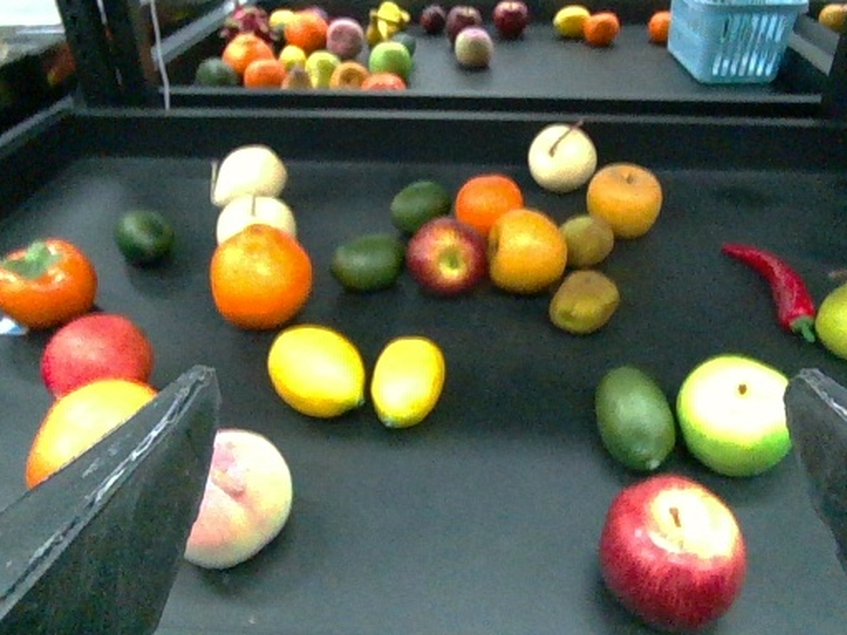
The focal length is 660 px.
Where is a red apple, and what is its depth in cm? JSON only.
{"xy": [673, 549], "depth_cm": 36.4}
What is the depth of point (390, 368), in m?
0.538
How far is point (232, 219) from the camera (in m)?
0.714
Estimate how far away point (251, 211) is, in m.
0.725
